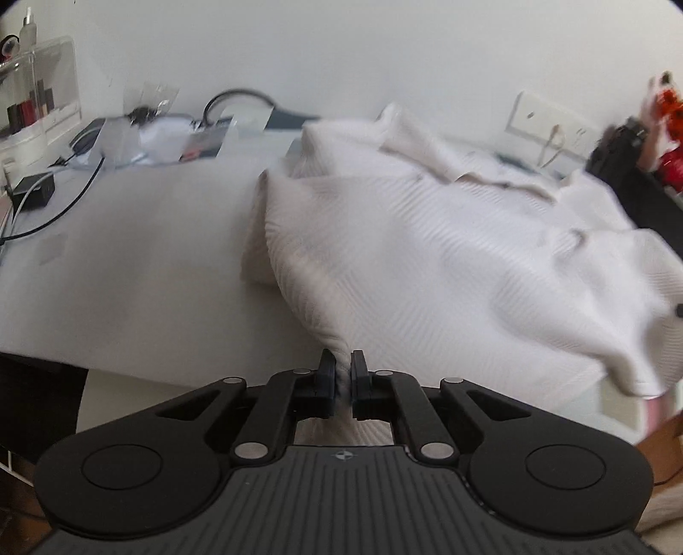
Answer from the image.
desk position in the image: 127,256
